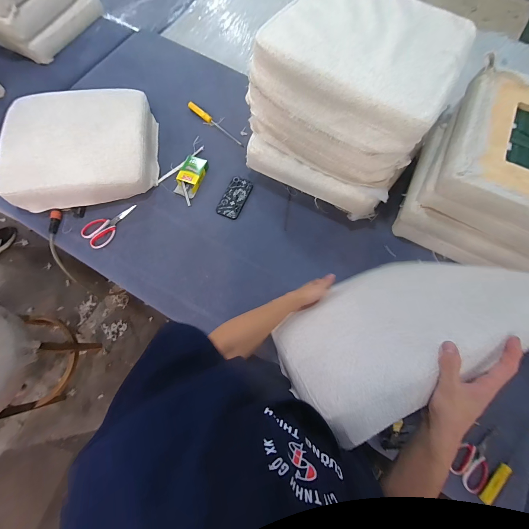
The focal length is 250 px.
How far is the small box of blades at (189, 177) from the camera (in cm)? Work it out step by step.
Edges: (199, 157), (180, 195)
True size parallel to the image plane: about 15.1 cm
Apparent size = sqrt((199 - 180)^2 + (195 - 157)^2) = 42 px
Distance from the camera = focal length * true size / apparent size = 250 * 15.1 / 42 = 89.9 cm
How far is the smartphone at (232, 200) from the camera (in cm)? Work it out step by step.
Edges: (244, 178), (225, 217)
True size parallel to the image plane: about 15.6 cm
Apparent size = sqrt((244 - 225)^2 + (217 - 178)^2) = 43 px
Distance from the camera = focal length * true size / apparent size = 250 * 15.6 / 43 = 90.7 cm
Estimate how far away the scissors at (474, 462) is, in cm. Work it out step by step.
Edges: (492, 430), (466, 490)
True size parallel to the image plane: about 17.7 cm
Apparent size = sqrt((492 - 466)^2 + (490 - 430)^2) = 65 px
Distance from the camera = focal length * true size / apparent size = 250 * 17.7 / 65 = 68.1 cm
